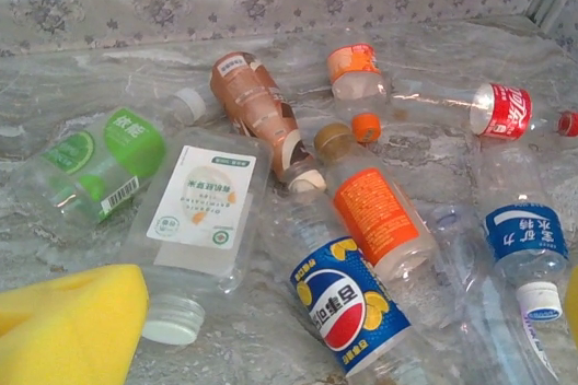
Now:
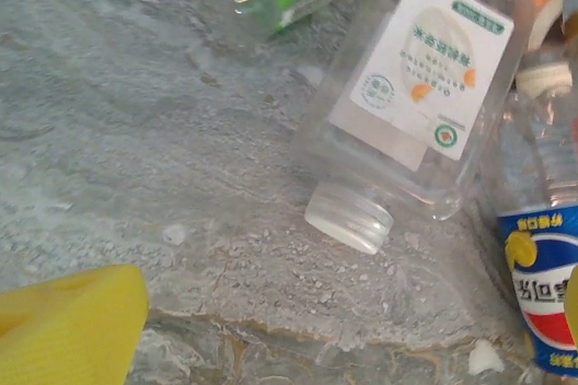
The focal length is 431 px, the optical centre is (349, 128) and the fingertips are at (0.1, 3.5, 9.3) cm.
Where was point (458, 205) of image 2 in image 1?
[239, 277]
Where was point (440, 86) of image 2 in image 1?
[212, 209]
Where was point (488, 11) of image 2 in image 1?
[237, 155]
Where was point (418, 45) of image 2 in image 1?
[192, 190]
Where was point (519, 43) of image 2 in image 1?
[263, 166]
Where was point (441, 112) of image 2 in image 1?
[215, 224]
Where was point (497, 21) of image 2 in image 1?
[244, 159]
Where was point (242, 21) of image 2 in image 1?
[70, 217]
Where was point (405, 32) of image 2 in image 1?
[182, 186]
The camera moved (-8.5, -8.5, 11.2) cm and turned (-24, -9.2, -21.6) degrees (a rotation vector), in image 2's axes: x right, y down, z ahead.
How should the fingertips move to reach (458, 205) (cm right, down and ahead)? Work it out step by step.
Match in image 1: (239, 277)
Lens distortion: small
Without the rotation = (239, 277) rotated by (24, 9.2, 21.6) degrees = (301, 58)
Disparity in x = 301 − 458 = -157 px
Pixels from centre = 301 − 349 = -48 px
Depth = (focal length × move right − pixels from centre × move ahead) / disparity = (431 × (-8.5) − (-48) × 11.2) / (-157) = (-3663.5 − (-537.6)) / (-157) = -3125.9 / (-157) = 19.9 cm
Right of the camera = (x − centre x) × depth / focal length = (458 − 349) × 19.9 / 431 = 5.0 cm
Down from the camera = (y − centre y) × depth / focal length = (205 − 128) × 19.9 / 431 = 3.6 cm
From the fingertips = (right, down, depth) − fingertips = (5.0, 3.6, 19.9) − (0.1, 3.5, 9.3) = (4.9, 0.1, 10.6) cm
Between the fingers? no
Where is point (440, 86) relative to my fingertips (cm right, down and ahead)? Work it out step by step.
Match in image 1: (212, 209)
Lens distortion: small
Without the rotation = (212, 209) rotated by (24, 9.2, 21.6) degrees = (296, -14)
Disparity in x = 296 − 440 = -144 px
Pixels from centre = 296 − 349 = -53 px
Depth = (focal length × move right − pixels from centre × move ahead) / disparity = (431 × (-8.5) − (-53) × 11.2) / (-144) = (-3663.5 − (-593.6)) / (-144) = -3069.9 / (-144) = 21.3 cm
Right of the camera = (x − centre x) × depth / focal length = (440 − 349) × 21.3 / 431 = 4.5 cm
Down from the camera = (y − centre y) × depth / focal length = (86 − 128) × 21.3 / 431 = -2.1 cm
From the fingertips = (right, down, depth) − fingertips = (4.5, -2.1, 21.3) − (0.1, 3.5, 9.3) = (4.4, -5.6, 12.0) cm
Between the fingers? no
